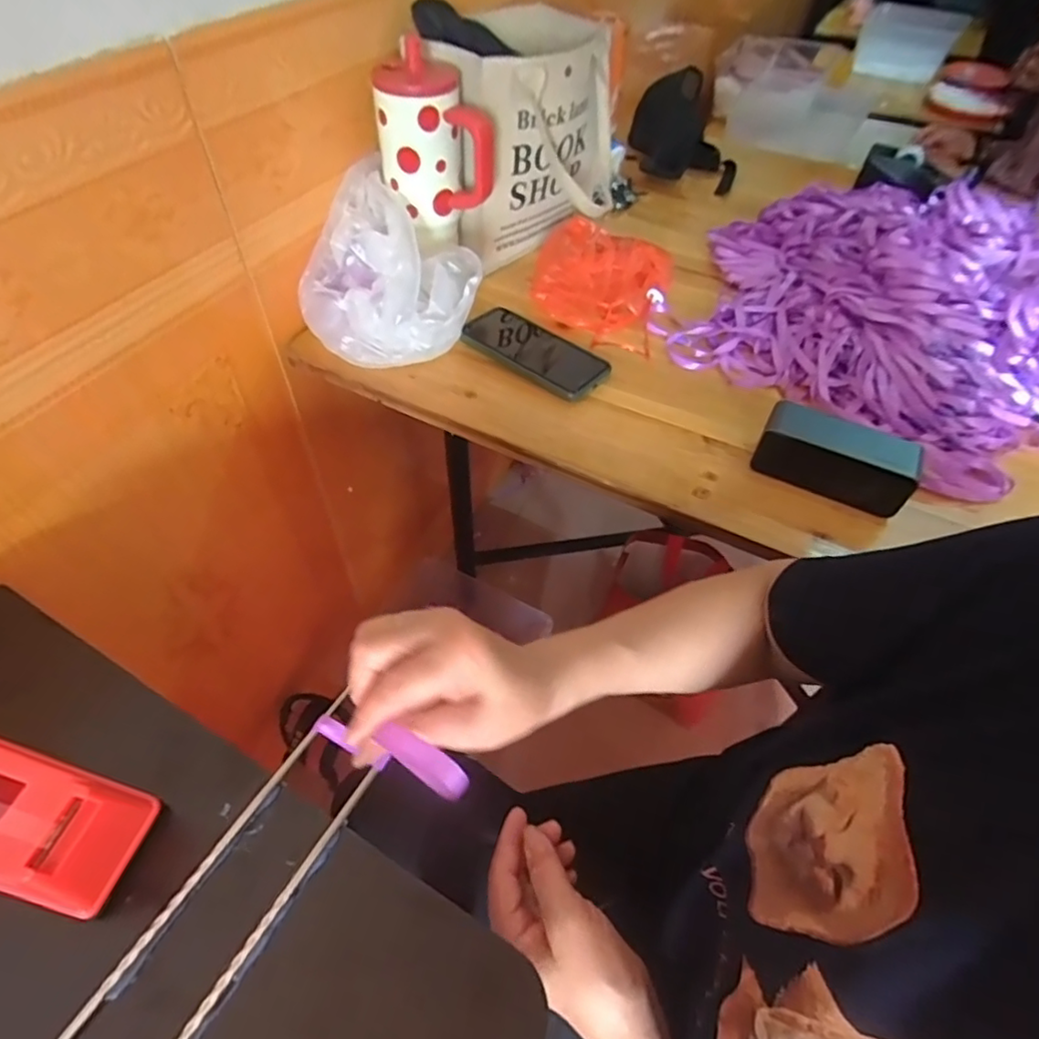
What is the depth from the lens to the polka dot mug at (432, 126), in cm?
63.3
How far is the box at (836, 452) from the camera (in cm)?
53.9
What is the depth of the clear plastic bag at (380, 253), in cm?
63.7
